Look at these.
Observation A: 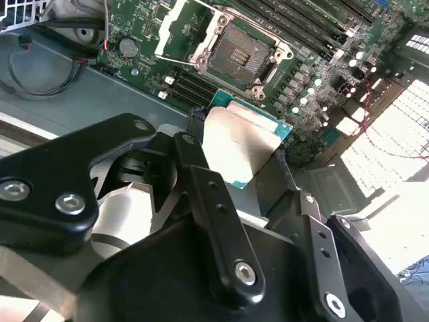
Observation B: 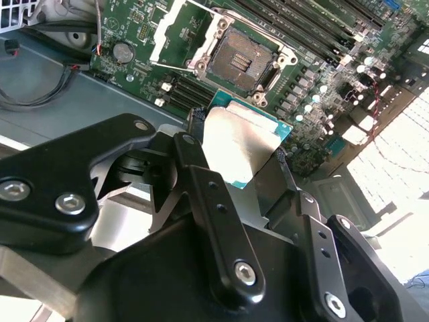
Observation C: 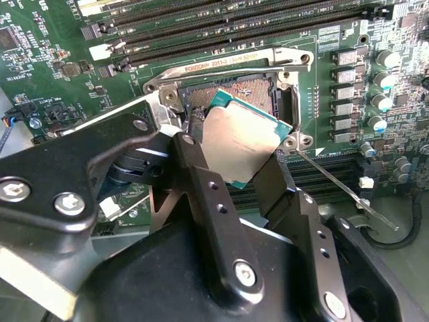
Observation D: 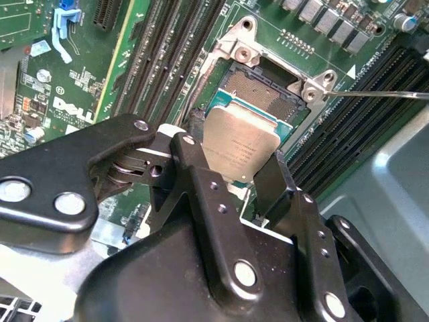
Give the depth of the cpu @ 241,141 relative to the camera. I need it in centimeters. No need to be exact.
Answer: Approx. 14 centimeters.
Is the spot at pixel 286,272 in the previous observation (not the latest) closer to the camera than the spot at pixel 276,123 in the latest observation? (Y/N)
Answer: Y.
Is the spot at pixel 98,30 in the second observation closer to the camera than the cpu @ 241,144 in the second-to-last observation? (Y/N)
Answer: N.
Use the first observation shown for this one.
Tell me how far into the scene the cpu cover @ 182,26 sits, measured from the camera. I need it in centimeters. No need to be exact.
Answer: Approx. 28 centimeters.
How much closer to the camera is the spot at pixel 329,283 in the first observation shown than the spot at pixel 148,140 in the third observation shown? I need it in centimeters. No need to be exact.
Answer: 3 centimeters.
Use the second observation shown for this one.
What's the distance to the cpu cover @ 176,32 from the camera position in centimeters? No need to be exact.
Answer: Approx. 27 centimeters.
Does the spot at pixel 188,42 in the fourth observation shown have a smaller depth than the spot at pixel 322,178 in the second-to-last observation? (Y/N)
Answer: Y.
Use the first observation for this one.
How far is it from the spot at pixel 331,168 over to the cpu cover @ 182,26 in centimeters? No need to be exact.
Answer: Approx. 24 centimeters.
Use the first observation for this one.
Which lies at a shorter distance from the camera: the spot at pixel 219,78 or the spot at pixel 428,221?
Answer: The spot at pixel 219,78.
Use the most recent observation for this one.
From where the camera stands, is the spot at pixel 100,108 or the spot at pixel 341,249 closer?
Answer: The spot at pixel 341,249.
